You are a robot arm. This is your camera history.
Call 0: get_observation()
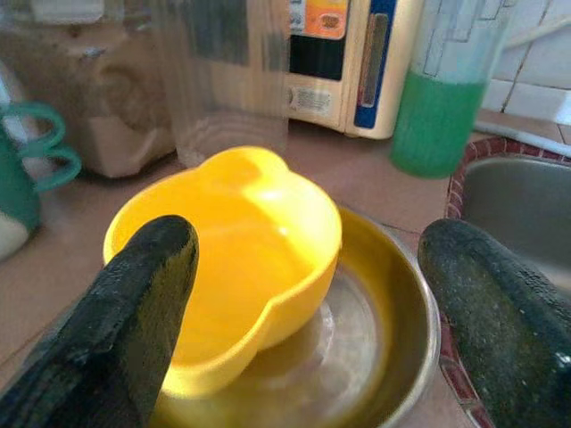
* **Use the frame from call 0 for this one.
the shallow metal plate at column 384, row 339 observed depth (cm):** 18
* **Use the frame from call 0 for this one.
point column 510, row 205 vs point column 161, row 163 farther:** point column 510, row 205
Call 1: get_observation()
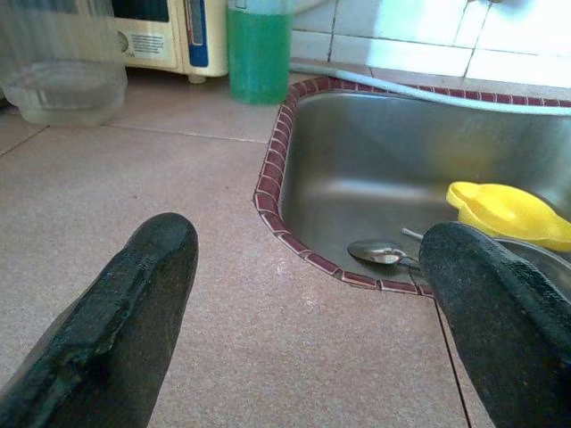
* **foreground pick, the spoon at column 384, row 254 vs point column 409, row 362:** point column 409, row 362
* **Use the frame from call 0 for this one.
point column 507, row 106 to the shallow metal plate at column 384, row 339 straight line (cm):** 36
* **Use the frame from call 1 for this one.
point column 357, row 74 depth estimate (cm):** 43
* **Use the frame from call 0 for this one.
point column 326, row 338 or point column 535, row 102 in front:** point column 326, row 338
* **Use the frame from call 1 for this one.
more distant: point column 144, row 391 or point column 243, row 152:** point column 243, row 152
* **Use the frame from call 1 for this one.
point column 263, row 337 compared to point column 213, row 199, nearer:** point column 263, row 337
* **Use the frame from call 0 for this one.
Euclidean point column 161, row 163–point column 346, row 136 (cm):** 17
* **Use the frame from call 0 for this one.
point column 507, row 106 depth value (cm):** 41
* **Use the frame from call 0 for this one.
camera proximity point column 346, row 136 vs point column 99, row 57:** point column 99, row 57
